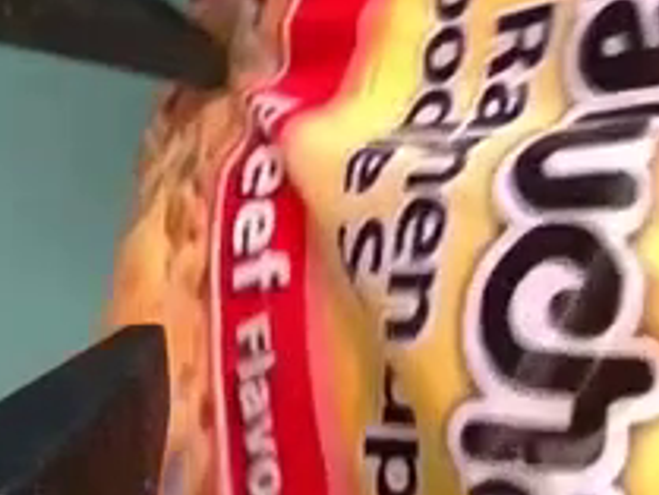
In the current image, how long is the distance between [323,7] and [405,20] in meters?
0.01

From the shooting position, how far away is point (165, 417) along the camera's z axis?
107mm

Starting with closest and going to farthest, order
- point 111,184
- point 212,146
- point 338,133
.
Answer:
point 338,133, point 212,146, point 111,184

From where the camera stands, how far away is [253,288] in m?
0.11

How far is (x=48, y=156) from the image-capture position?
200 millimetres

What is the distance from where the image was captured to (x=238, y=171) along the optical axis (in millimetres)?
119

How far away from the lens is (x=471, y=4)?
0.10m

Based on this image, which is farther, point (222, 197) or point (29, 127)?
point (29, 127)

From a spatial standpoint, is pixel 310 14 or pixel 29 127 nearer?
pixel 310 14

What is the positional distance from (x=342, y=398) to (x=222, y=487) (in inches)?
0.77

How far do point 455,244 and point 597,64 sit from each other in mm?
20

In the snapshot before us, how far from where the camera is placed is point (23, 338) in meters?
0.21

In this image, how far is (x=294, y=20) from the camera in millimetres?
124

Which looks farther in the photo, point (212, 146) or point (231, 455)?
point (212, 146)

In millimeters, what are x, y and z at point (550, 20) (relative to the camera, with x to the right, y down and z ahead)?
(20, -21, 94)

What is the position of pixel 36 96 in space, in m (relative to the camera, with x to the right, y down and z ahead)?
(-0.057, -0.029, 0.201)

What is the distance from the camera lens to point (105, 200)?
19.3cm

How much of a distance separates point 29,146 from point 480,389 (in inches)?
5.62

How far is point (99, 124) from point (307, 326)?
0.333 feet

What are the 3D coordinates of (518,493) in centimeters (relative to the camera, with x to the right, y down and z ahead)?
(1.5, 1.9, 7.9)

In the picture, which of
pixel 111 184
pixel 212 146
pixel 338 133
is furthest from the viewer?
pixel 111 184

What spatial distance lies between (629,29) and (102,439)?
57 mm

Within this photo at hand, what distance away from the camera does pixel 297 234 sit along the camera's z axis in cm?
10.7
